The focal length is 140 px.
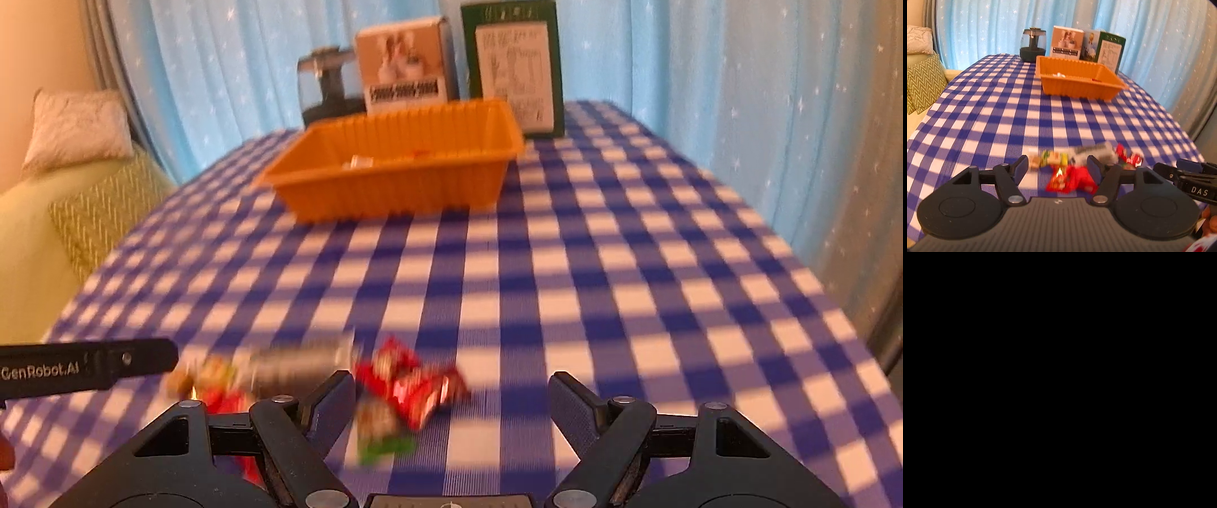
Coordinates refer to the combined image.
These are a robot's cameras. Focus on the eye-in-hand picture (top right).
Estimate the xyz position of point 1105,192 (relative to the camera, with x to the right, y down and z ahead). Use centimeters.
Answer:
(2.4, 3.6, 6.5)

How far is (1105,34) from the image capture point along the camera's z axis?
1.527 feet

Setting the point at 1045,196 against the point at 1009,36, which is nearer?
the point at 1045,196

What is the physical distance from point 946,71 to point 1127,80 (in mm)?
1370

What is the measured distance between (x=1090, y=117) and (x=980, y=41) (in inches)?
40.50

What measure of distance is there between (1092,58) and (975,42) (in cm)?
93.9

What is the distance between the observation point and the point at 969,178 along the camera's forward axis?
0.077 m

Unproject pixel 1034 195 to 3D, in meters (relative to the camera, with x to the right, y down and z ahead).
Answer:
(-0.034, 0.103, 0.185)

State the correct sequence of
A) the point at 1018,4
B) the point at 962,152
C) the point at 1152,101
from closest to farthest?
the point at 962,152, the point at 1152,101, the point at 1018,4

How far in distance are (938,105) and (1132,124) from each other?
53.5 centimetres

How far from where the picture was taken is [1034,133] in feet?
0.926

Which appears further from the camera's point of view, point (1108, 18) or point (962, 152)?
point (1108, 18)

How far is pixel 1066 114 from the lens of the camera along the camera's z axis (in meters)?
0.349

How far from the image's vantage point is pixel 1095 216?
0.048 metres

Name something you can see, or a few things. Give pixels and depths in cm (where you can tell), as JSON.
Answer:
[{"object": "orange tray", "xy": [1077, 87], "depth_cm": 38.4}, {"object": "white packet", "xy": [1059, 75]}, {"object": "green box", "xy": [1110, 51], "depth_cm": 51.5}, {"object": "dark jar", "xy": [1033, 45], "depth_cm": 61.4}, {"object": "pale box", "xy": [1067, 45], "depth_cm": 56.3}, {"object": "red packet", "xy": [1071, 178], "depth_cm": 19.9}]

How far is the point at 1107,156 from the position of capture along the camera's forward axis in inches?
9.34

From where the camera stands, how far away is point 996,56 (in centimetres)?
68.4

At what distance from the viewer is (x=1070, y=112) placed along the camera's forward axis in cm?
35.5
